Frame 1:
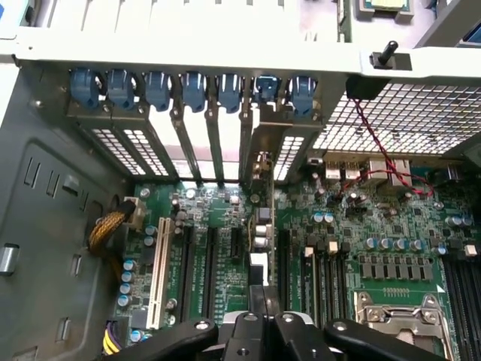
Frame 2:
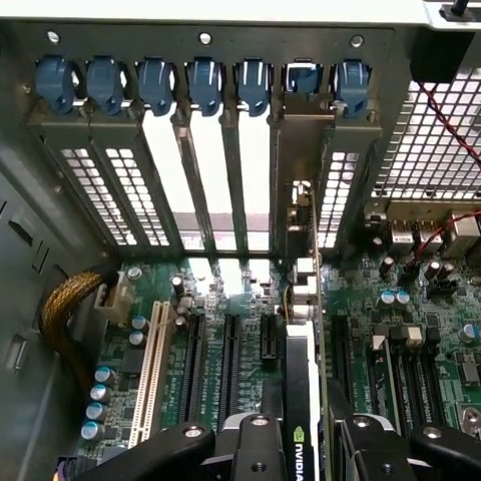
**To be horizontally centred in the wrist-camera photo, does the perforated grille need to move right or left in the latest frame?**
Right.

